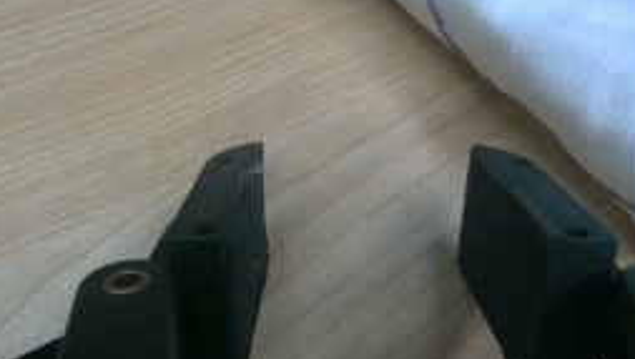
- depth order the spot at <287, 21> vs the spot at <380, 227> - farther: The spot at <287, 21>.
- depth order the spot at <500, 184> vs the spot at <345, 53> - farther: The spot at <345, 53>.
- depth order the spot at <493, 237> vs the spot at <259, 53> - farther: The spot at <259, 53>.
